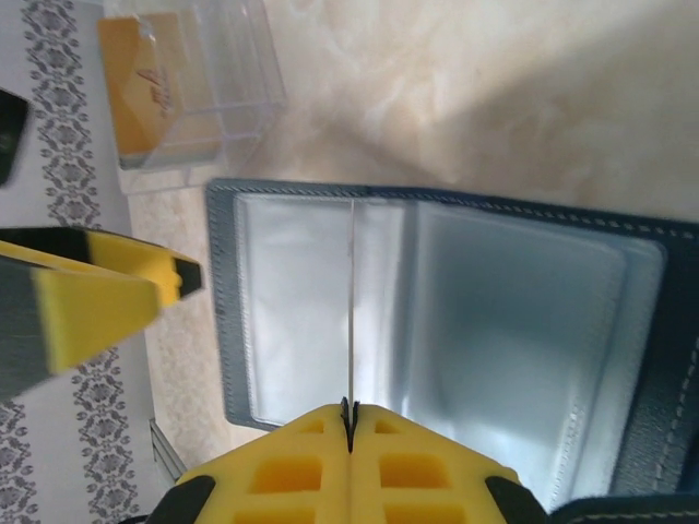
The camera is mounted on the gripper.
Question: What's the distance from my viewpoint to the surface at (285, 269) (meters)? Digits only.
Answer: 0.152

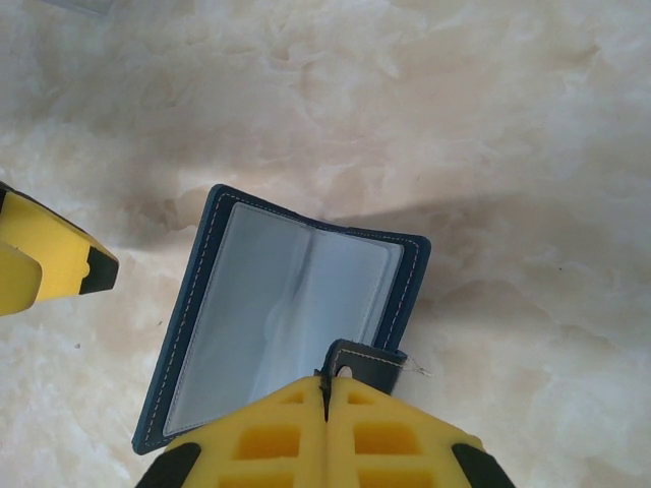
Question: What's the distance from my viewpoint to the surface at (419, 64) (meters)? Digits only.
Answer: 0.199

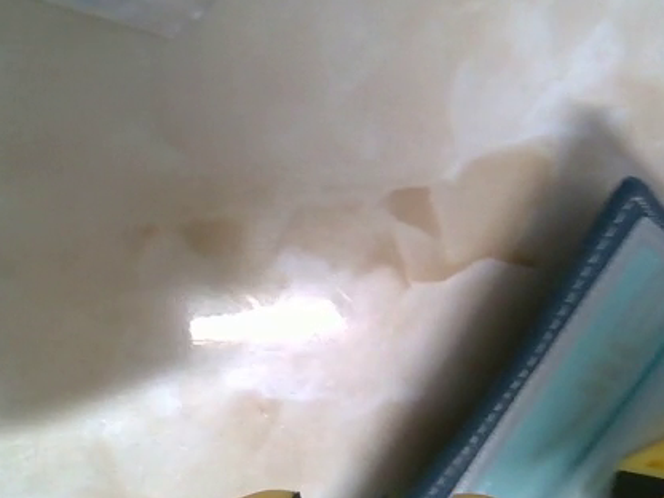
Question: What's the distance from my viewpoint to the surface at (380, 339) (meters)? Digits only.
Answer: 0.125

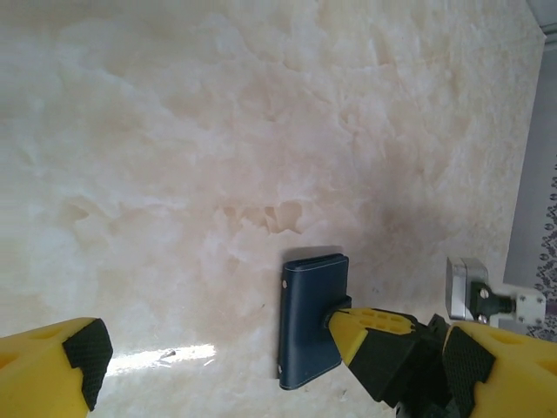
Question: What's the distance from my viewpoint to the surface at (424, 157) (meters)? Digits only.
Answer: 0.407

